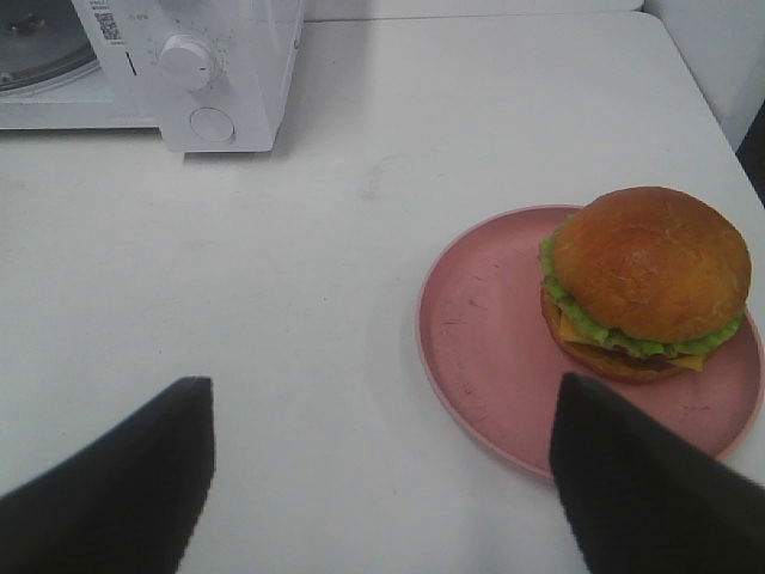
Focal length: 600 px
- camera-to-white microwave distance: 18.0 inches
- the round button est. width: 1.4 inches
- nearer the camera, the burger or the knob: the burger
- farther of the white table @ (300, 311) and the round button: the round button
